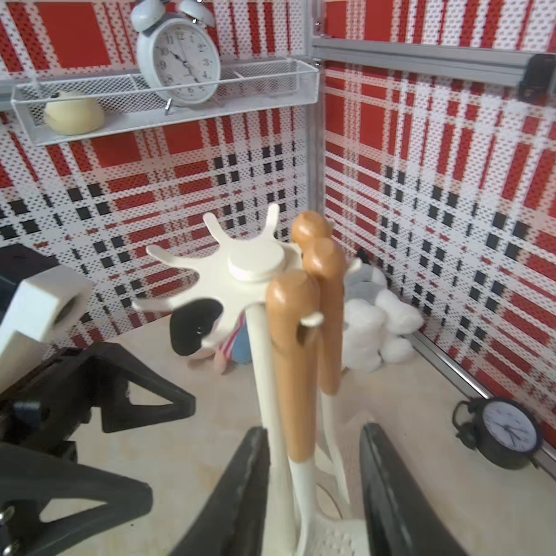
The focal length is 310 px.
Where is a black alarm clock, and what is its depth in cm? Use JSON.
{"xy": [503, 433], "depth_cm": 46.0}
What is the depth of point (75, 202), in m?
0.553
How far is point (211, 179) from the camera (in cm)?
66.4
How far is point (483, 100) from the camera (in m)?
0.409
